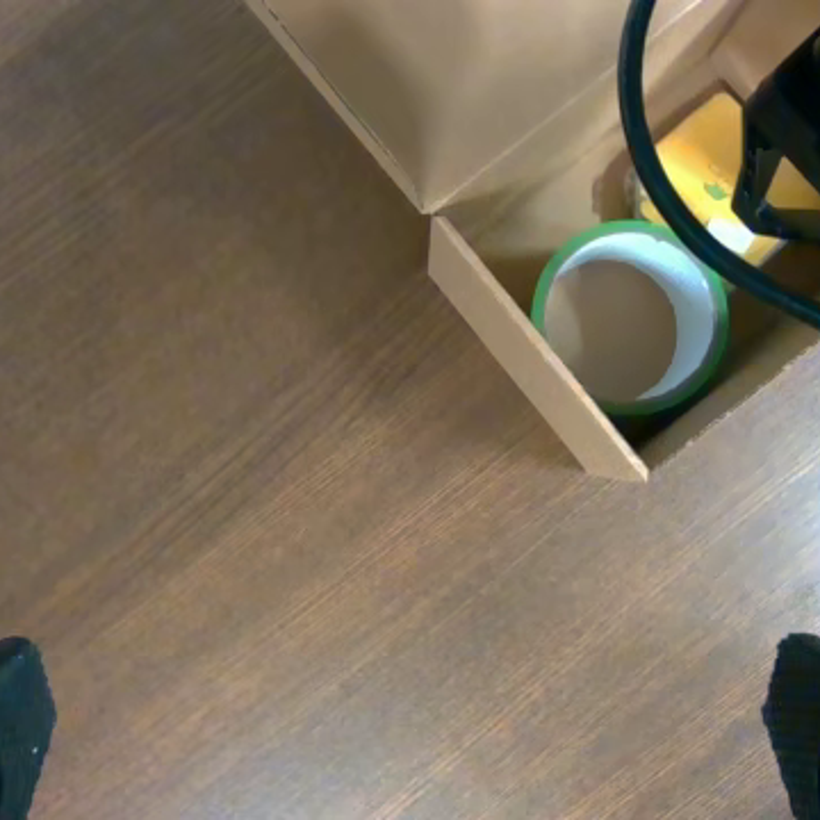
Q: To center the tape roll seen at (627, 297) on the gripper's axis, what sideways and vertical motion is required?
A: 10.9 cm right / 4.5 cm down
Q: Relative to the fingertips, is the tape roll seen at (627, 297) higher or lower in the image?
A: higher
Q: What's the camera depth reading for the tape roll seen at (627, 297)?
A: 38.8 cm
